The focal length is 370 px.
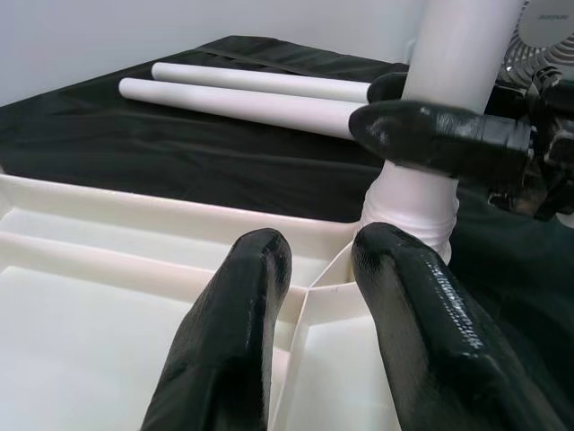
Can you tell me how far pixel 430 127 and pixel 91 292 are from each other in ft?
0.636

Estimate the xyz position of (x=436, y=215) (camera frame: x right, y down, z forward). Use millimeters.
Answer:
(68, 0, 171)

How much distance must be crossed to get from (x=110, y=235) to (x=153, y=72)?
1.236 ft

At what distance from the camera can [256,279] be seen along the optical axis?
6.9 cm

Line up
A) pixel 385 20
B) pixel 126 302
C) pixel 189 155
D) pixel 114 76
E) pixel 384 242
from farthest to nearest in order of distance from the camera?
pixel 385 20
pixel 114 76
pixel 189 155
pixel 126 302
pixel 384 242

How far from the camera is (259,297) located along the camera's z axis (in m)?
0.066

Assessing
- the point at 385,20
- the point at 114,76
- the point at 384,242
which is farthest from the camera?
the point at 385,20

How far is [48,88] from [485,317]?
59.0 cm

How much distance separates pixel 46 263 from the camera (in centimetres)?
21.9

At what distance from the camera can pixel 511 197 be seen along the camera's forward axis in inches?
5.83

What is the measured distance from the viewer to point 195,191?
0.289m

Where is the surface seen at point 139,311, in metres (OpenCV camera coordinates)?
(-0.079, 0.050, 0.194)

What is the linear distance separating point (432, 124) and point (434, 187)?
0.035 meters

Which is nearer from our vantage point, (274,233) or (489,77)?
(274,233)

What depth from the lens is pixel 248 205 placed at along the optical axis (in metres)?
0.274

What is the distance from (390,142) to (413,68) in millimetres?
34

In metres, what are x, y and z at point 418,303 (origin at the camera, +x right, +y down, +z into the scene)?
(0.022, 0.015, 0.063)

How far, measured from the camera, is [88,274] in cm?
21.2

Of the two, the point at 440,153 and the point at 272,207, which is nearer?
the point at 440,153

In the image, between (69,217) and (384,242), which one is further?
(69,217)

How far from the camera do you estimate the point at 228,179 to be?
0.305 metres

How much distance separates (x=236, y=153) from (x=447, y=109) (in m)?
0.228

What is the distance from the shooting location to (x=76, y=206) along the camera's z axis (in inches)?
9.96
